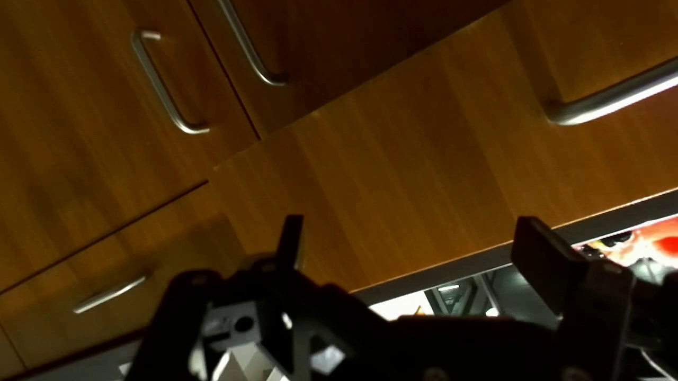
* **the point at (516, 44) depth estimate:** 0.188 m
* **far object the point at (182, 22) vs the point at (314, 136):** the point at (182, 22)
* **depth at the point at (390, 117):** 0.216 m
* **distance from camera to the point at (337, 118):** 0.226 m
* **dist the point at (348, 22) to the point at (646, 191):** 0.225 m
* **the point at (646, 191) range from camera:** 0.186 m
